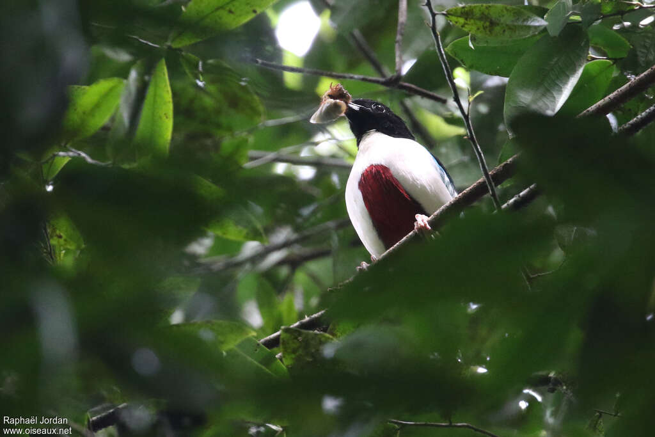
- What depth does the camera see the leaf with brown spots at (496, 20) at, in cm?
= 84.8
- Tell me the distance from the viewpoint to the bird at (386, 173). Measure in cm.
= 105.5
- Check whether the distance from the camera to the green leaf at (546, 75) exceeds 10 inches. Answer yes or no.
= Yes.
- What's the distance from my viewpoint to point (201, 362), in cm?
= 48.3
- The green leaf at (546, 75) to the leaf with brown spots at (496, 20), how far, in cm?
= 6.4
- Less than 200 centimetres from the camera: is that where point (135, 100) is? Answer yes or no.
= Yes.
